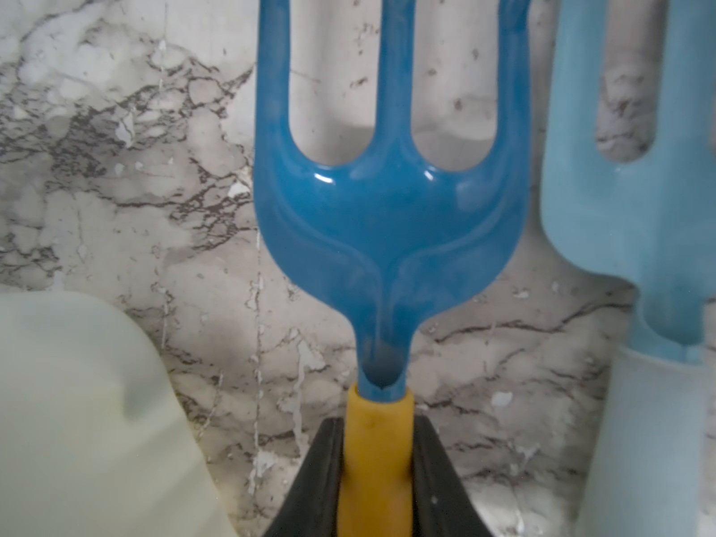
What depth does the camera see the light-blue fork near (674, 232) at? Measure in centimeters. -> Roughly 7.3 centimeters from the viewpoint.
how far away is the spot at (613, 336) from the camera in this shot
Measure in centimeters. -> It's roughly 8.5 centimeters from the lens.
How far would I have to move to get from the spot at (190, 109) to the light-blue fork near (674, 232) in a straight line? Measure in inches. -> It comes to 5.8 inches.
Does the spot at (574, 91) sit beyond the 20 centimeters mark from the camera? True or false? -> false
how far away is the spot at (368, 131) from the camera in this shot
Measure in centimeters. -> Approximately 9.4 centimeters.
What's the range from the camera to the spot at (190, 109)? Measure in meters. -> Around 0.105 meters.
